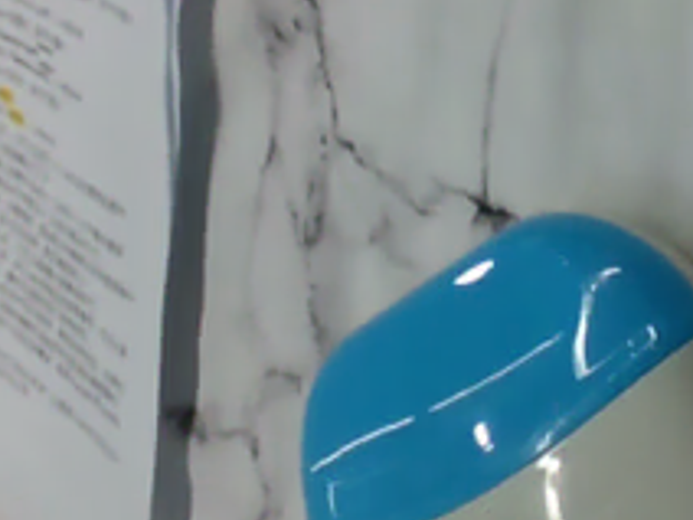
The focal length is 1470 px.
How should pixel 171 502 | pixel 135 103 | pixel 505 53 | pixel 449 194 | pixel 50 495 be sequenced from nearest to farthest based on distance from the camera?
pixel 505 53 < pixel 449 194 < pixel 135 103 < pixel 171 502 < pixel 50 495

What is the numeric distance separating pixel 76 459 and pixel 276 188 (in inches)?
6.47

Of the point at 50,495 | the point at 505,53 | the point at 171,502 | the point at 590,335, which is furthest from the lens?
the point at 50,495

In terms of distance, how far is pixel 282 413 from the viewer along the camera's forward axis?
1.469 ft

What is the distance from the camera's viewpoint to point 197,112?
1.480 feet

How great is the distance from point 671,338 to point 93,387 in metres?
0.277

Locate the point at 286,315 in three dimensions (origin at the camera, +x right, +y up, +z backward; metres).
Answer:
(-0.017, -0.016, -0.436)

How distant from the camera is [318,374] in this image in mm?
394

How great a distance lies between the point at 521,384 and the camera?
0.320 meters

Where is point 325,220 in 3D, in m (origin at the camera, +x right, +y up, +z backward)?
(-0.006, 0.011, -0.413)

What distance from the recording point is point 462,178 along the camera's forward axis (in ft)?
1.201

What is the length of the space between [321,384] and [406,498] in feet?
0.151

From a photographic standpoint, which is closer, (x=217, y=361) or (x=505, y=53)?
(x=505, y=53)

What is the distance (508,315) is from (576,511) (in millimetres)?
45

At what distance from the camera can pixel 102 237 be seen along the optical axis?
19.83 inches

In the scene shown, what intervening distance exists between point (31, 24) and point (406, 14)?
191mm

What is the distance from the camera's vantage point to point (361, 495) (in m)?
0.369

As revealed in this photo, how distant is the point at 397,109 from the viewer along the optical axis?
1.251 ft

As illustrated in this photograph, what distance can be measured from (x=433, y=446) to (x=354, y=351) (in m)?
0.040

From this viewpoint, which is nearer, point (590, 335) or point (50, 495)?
point (590, 335)

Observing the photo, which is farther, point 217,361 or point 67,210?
point 67,210

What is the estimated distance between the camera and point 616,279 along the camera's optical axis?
0.997 feet

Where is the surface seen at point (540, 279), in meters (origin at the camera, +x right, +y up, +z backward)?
(0.042, -0.004, -0.318)
